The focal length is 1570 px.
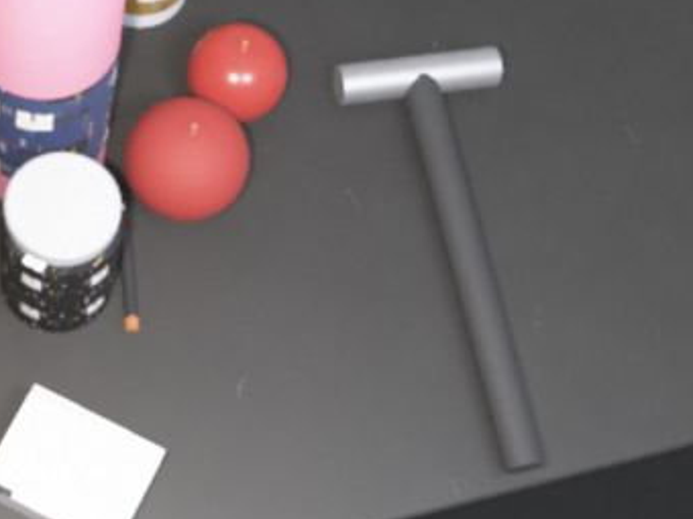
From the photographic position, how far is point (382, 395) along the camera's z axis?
100.7 centimetres

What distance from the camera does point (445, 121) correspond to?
1.064 meters

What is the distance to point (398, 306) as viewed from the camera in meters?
1.032

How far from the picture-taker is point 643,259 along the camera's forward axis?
1080mm

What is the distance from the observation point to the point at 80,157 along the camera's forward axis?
0.891 meters

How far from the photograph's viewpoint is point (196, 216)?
38.97 inches
